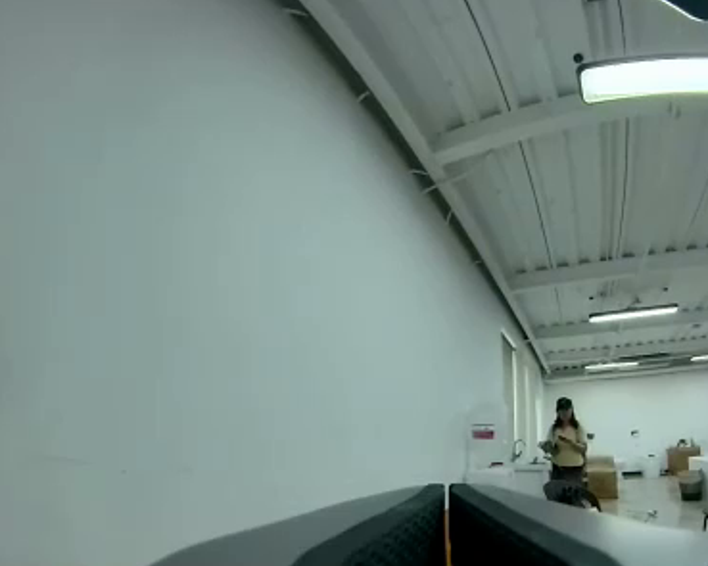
How far does the hall seen at column 565, row 432 lie from the point of view of this shot? (in meters)
Answer: 2.03
I wonder if the spot at column 424, row 290 is further away from the camera than the spot at column 495, row 273.
Answer: no
What's the range from the camera to the spot at column 486, row 133? (in meters)
Answer: 1.52
Which has the larger depth value, the spot at column 325, row 259 or the spot at column 340, row 93?
Answer: spot at column 340, row 93
What distance separates the spot at column 375, row 377 from the camera? (in meters)
Answer: 1.18
